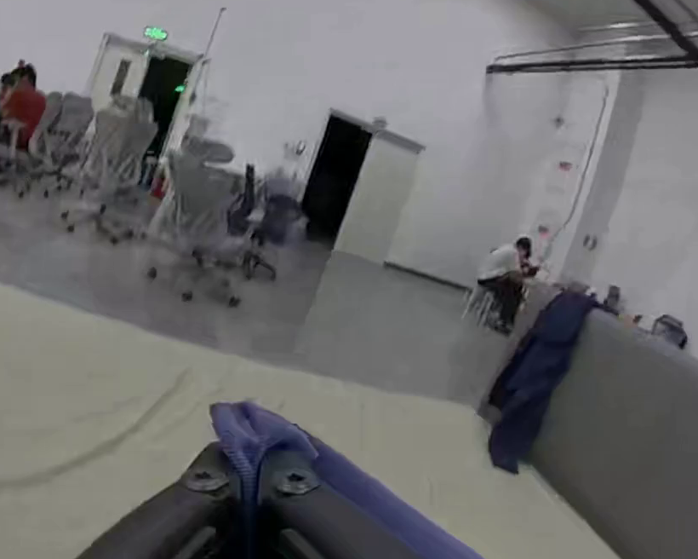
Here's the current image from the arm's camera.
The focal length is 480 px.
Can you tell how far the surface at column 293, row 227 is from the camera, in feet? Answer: 20.6ft
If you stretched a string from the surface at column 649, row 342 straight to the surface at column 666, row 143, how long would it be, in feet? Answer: 24.7ft
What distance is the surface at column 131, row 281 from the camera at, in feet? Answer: 10.2ft
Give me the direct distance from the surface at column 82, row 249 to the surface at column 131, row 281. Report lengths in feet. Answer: 2.0ft
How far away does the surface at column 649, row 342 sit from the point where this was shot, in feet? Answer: 3.9ft
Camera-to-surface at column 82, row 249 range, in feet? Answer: 10.8ft
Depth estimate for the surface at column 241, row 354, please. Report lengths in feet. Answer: 9.0ft
